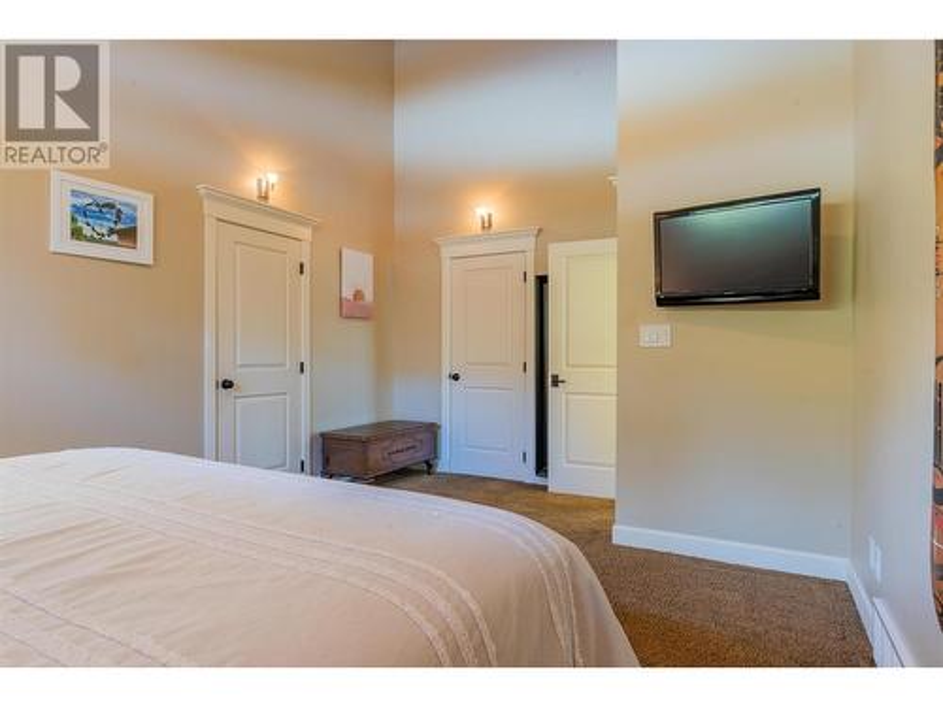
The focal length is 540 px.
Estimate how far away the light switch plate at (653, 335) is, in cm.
283.4
